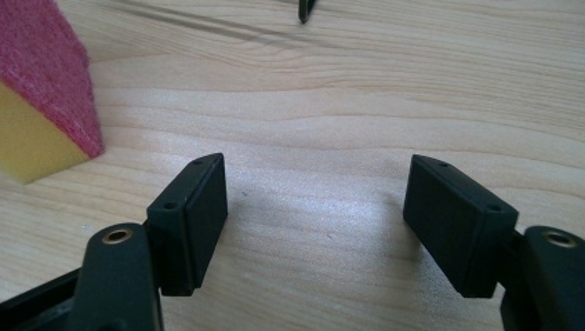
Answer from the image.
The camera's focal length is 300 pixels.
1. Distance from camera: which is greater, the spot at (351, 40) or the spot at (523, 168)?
the spot at (351, 40)
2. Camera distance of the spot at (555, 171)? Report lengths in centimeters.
11.6 centimeters
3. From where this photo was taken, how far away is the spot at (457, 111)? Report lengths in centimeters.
12.9 centimeters
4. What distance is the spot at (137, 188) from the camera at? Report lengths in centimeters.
11.0 centimeters
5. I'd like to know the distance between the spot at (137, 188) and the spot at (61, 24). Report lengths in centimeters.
7.8 centimeters
